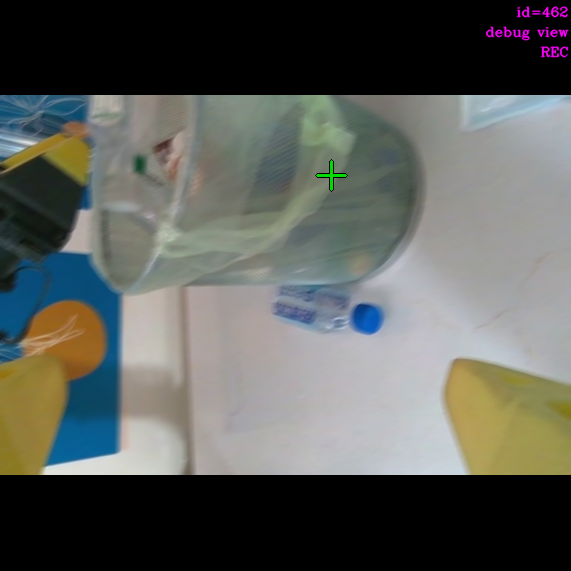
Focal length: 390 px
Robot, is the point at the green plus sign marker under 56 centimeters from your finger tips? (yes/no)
yes
